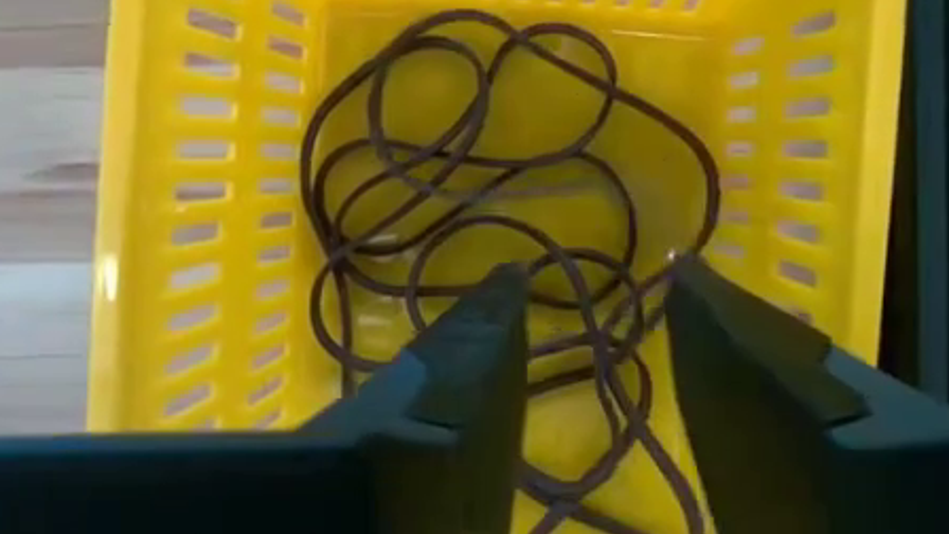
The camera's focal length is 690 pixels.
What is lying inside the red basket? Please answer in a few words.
The basket is yellow; a dark cord.
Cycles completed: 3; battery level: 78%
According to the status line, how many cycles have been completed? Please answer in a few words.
3 cycles
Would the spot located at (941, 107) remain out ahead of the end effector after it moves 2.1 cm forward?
Yep
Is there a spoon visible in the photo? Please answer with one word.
No
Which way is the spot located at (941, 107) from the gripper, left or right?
It's right for the spot located at (941, 107).
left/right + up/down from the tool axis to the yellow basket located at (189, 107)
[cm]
Move 7.0 cm to the left and 2.5 cm up.
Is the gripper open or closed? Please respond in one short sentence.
The gripper is open.
